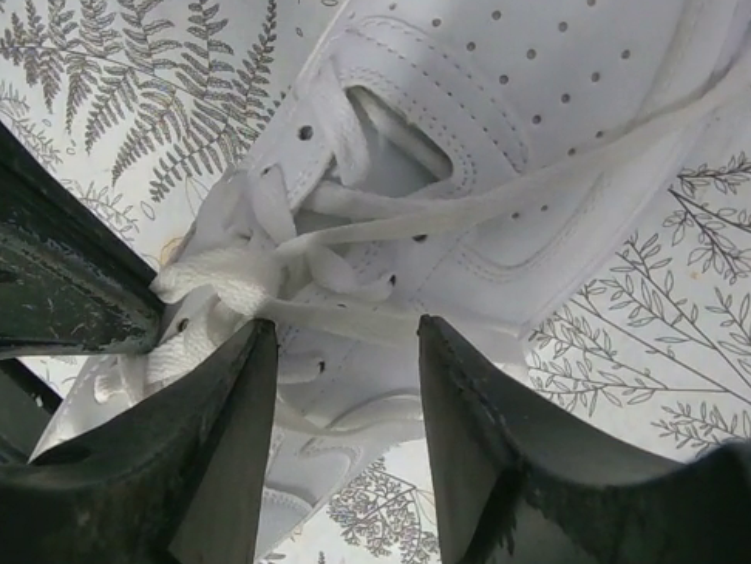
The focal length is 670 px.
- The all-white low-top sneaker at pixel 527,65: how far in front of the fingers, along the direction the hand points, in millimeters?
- Close to 36 mm.
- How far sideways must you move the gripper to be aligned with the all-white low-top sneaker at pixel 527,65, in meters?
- Estimate: 0.038 m to the right.
